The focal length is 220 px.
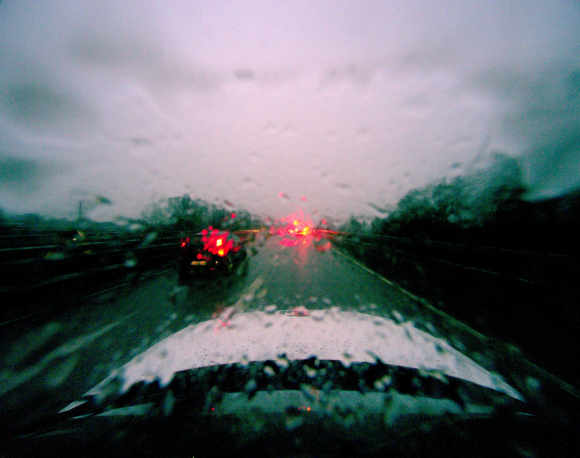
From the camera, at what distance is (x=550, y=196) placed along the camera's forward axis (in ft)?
23.3

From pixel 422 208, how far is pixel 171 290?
12.7m

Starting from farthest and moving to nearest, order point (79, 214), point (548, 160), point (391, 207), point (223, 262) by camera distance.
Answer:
point (79, 214), point (391, 207), point (548, 160), point (223, 262)

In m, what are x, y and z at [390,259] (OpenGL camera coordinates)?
(4.11, -1.35, -9.29)

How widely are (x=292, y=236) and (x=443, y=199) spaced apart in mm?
26272

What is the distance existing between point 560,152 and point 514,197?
3171 mm

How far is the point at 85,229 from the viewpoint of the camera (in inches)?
818

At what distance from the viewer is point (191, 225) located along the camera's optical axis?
5.85 meters

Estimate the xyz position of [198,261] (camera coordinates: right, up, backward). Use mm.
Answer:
(-2515, -887, -5710)

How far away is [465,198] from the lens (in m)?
9.04

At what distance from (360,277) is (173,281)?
205 inches

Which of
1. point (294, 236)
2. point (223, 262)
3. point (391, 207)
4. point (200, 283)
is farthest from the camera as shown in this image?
point (294, 236)

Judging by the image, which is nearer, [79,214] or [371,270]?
[371,270]

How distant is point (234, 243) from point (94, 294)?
4.02 m

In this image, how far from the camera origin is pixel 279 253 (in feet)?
41.8

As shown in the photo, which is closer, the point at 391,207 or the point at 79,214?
the point at 391,207

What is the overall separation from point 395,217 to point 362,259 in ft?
21.0

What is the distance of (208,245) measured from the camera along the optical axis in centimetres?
606

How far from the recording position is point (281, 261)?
10.3 m

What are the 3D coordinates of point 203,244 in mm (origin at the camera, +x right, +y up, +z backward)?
(-2474, -456, -5964)

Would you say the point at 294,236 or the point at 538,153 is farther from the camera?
the point at 294,236

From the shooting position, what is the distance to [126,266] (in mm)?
7880

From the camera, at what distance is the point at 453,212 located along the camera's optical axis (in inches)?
368
